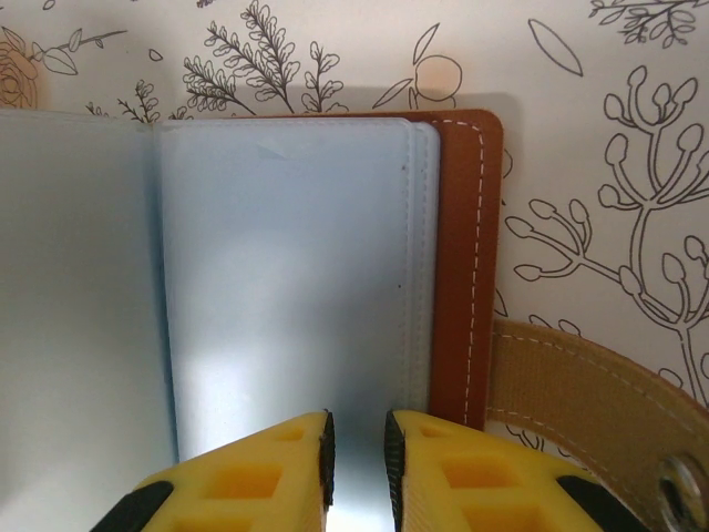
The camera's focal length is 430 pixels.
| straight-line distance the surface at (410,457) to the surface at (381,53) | 7.7 centimeters. |
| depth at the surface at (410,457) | 7.1 centimeters. |
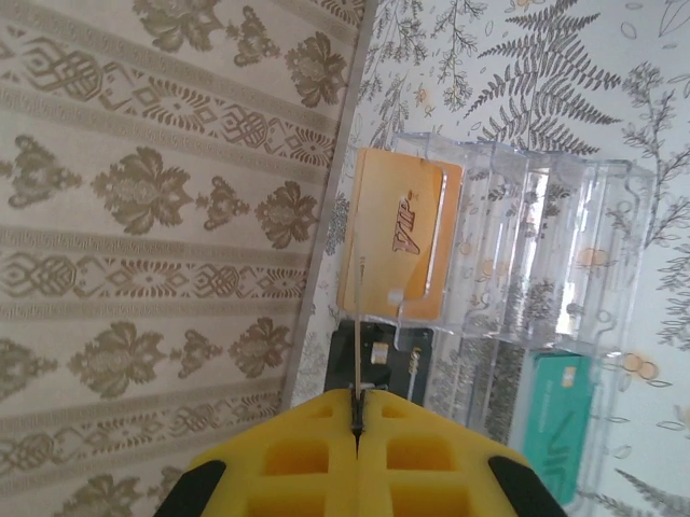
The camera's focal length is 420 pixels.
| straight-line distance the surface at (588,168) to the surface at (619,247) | 5.0 centimeters. |
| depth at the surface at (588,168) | 24.5 centimeters. |
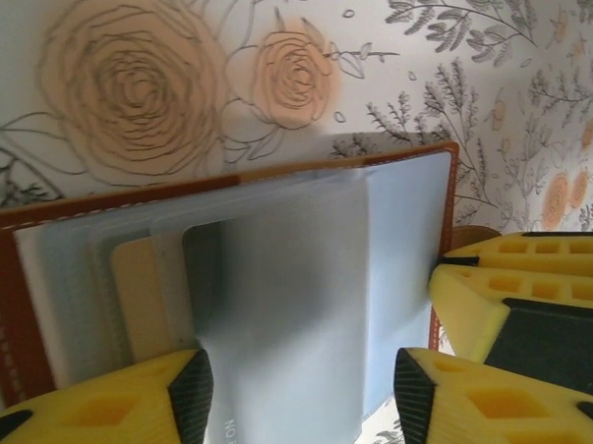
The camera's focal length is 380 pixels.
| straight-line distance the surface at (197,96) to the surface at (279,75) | 2.5 centimeters. |
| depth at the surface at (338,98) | 11.8 centimeters. |
